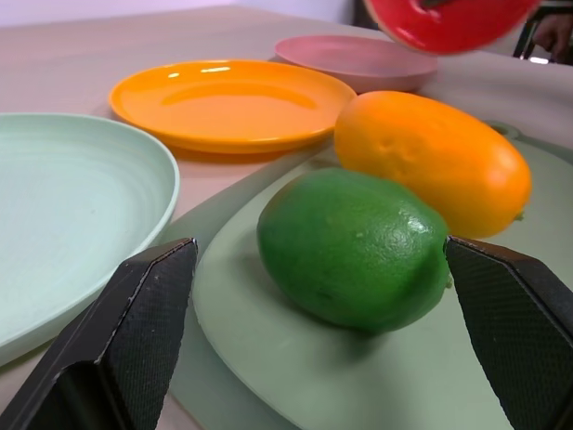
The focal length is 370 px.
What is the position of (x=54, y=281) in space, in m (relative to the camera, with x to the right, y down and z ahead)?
(-0.086, 0.025, 0.134)

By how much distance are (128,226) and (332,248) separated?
0.102 m

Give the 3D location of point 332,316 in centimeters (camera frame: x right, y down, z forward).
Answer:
(1.3, 3.0, 10.7)

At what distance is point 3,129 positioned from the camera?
20.9 cm

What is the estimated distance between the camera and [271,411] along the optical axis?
9.9cm

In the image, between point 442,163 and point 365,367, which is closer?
point 365,367

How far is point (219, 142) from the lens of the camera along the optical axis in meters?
0.204

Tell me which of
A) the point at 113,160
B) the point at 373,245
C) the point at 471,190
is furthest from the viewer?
the point at 113,160

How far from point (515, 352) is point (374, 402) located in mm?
45

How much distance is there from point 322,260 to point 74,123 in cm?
18.5

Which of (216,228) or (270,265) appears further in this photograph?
(216,228)

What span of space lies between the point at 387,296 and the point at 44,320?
0.091m

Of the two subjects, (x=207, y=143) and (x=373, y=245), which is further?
(x=207, y=143)

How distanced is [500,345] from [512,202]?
0.264ft

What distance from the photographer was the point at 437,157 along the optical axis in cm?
14.1

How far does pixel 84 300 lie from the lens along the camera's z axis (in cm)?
10.3

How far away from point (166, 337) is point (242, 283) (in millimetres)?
54

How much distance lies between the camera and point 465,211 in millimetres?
139

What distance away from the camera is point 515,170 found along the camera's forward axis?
0.451ft

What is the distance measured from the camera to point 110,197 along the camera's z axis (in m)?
0.179

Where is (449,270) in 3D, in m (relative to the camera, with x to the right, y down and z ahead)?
(0.048, 0.016, 0.107)

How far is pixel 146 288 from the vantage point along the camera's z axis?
0.070 metres

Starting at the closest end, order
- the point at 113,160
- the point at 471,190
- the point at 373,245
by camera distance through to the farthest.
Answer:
the point at 373,245
the point at 471,190
the point at 113,160
